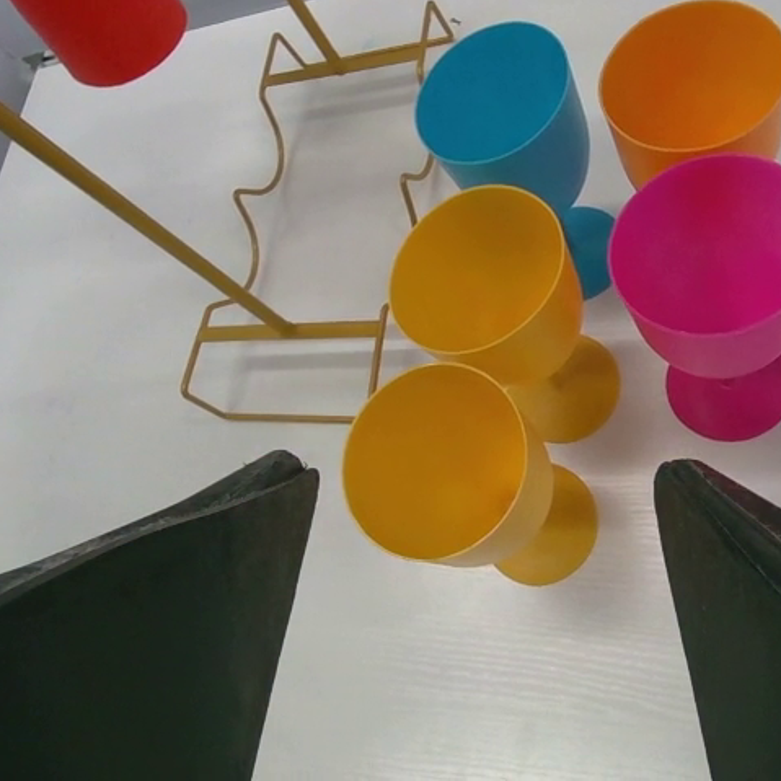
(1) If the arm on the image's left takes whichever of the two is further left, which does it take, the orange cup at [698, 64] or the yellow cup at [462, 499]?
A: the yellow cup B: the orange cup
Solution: A
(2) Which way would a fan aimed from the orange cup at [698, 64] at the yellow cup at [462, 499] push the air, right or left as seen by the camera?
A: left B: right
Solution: A
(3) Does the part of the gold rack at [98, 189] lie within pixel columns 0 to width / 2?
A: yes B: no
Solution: A
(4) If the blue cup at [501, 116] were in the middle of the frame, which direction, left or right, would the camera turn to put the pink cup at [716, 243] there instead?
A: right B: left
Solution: A
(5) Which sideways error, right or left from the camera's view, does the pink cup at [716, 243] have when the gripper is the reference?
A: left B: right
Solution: B
